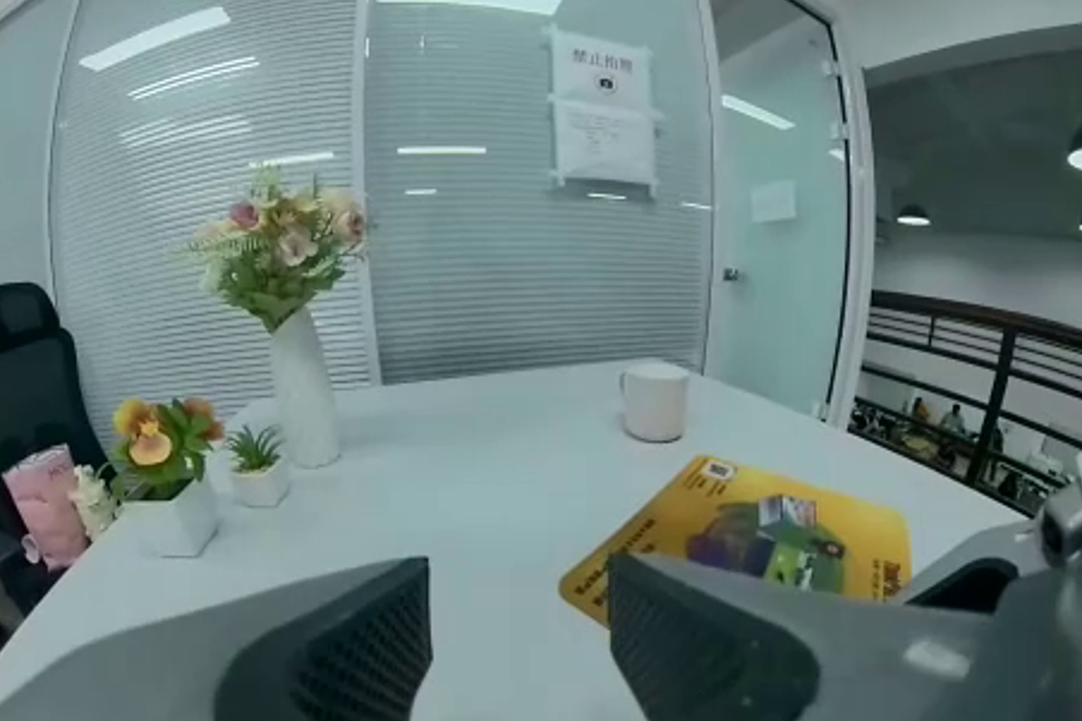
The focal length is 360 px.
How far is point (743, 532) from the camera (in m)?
0.277
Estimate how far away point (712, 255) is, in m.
1.082
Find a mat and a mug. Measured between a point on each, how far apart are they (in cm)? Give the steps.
Mat: at (750, 535), depth ≈ 27.2 cm
Mug: at (652, 401), depth ≈ 44.9 cm
Difference in the image plane ≈ 11.5 cm
Depth difference = 44.9 − 27.2 = 17.7 cm
Straight-line distance = √(difference in the image plane² + depth difference²) = √(11.5² + 17.7²) = 21.1 cm
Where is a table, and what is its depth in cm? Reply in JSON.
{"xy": [463, 458], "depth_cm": 44.6}
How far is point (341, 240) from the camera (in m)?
0.342
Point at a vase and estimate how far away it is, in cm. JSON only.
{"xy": [302, 391], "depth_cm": 39.4}
